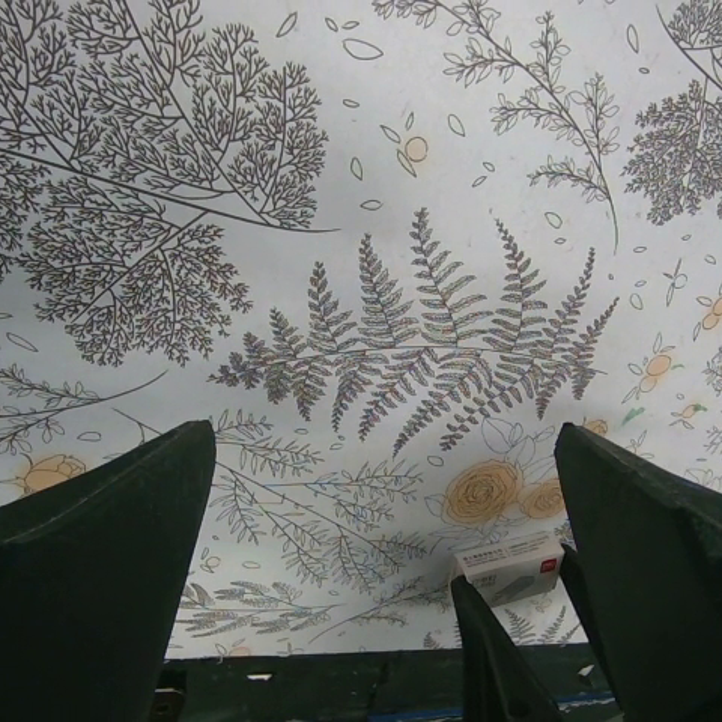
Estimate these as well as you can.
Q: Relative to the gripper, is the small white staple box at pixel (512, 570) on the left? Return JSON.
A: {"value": false}
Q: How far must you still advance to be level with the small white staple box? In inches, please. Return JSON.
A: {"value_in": 1.0}
